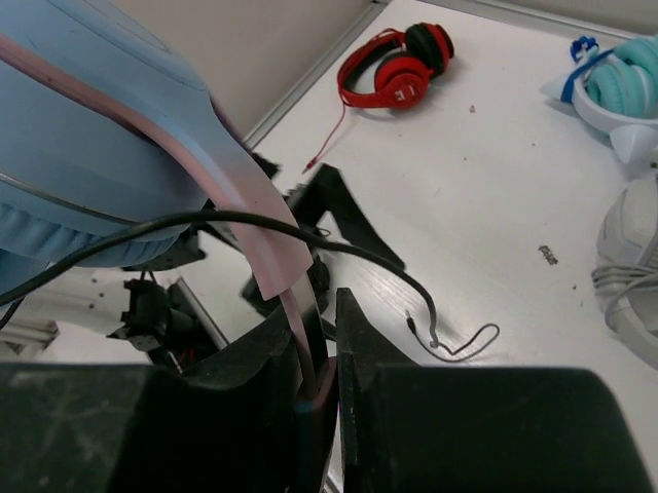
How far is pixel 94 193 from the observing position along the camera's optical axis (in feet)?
0.272

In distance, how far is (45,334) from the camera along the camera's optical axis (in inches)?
31.39

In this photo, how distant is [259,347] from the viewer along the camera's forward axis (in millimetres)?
88

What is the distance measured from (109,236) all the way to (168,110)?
0.102 ft

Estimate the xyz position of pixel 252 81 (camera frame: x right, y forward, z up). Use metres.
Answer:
(-0.174, 0.815, 0.328)

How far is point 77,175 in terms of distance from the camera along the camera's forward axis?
79 mm

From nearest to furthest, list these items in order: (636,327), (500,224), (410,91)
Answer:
(636,327), (500,224), (410,91)

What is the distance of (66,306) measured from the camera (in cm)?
47.7

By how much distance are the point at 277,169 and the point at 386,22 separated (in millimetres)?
655

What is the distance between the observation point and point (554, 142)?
21.78 inches

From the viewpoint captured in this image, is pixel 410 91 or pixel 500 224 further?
pixel 410 91

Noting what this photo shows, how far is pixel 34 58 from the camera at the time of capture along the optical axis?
0.074 m

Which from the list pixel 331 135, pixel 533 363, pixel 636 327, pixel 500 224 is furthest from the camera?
pixel 331 135

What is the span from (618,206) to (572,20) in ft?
1.255

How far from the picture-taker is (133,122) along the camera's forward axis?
0.084m

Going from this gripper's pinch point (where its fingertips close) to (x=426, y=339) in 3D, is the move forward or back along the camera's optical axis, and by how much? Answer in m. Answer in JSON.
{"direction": "forward", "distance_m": 0.366}

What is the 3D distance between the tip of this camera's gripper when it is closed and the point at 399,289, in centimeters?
42.0

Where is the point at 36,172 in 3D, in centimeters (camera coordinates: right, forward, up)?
(-5.7, 7.6, 1.4)

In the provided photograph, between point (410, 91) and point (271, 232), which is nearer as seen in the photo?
point (271, 232)

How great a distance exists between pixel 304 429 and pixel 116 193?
6.9cm

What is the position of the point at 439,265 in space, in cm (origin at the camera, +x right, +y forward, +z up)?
(13.8, 54.8, -3.0)

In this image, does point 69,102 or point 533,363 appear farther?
point 533,363

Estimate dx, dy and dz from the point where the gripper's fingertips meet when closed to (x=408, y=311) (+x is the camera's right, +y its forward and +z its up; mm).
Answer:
(100, 390, -72)

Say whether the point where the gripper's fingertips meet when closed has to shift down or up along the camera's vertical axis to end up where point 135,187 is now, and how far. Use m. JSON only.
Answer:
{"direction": "up", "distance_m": 0.031}

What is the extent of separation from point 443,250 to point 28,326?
801 millimetres

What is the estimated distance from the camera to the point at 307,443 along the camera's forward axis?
0.096 m

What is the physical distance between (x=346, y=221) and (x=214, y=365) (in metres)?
0.312
